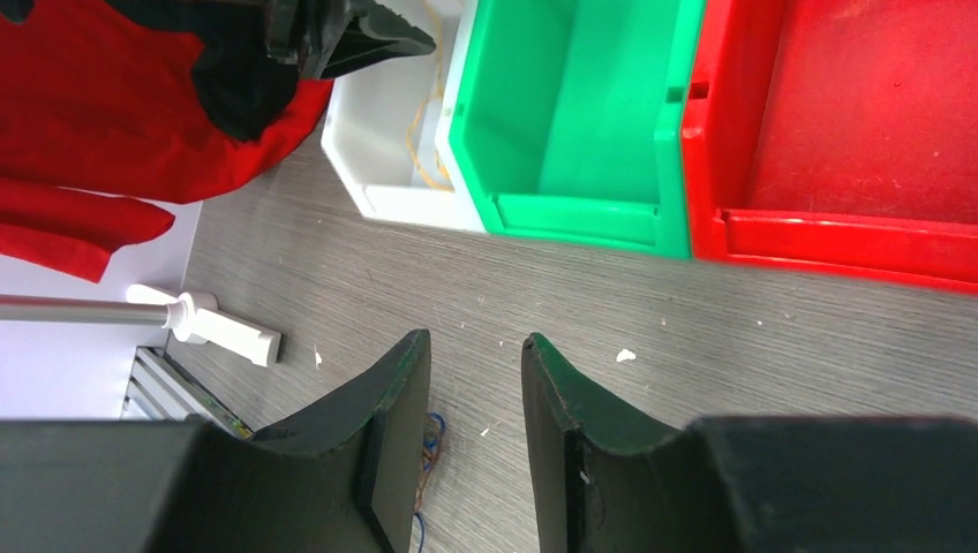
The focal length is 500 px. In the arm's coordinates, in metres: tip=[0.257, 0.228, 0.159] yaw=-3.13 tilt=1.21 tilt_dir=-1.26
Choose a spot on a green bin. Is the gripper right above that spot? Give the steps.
Green bin: at (579, 63)
Going straight down, the gripper lands at: (648, 367)
Gap right in the picture ≈ -0.024 m
Gap up in the picture ≈ 0.187 m
Picture right, in the arm's axes = (cos(yaw), sin(yaw)) = (cos(-3.13), sin(-3.13)) = (-1.000, -0.012)
Picture up, in the arm's axes = (-sin(yaw), cos(yaw)) = (0.012, -1.000)
Move = gap right × picture right + gap up × picture up = -0.024 × (-1.000, -0.012) + 0.187 × (0.012, -1.000) = (0.026, -0.187) m
Target = tip + move = (0.257, 0.228) + (0.026, -0.187) = (0.283, 0.041) m
Distance to move = √(0.026² + (-0.187)²) = 0.189 m
Lined up (within 0.02 m)? 0.189 ≥ 0.02, so no
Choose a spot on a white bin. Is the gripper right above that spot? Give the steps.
White bin: at (382, 92)
Going straight down, the gripper lands at: (648, 367)
Gap right in the picture ≈ -0.159 m
Gap up in the picture ≈ 0.201 m
Picture right, in the arm's axes = (cos(yaw), sin(yaw)) = (cos(-3.13), sin(-3.13)) = (-1.000, -0.012)
Picture up, in the arm's axes = (-sin(yaw), cos(yaw)) = (0.012, -1.000)
Move = gap right × picture right + gap up × picture up = -0.159 × (-1.000, -0.012) + 0.201 × (0.012, -1.000) = (0.161, -0.199) m
Target = tip + move = (0.257, 0.228) + (0.161, -0.199) = (0.418, 0.029) m
Distance to move = √(0.161² + (-0.199)²) = 0.256 m
Lined up (within 0.02 m)? 0.256 ≥ 0.02, so no
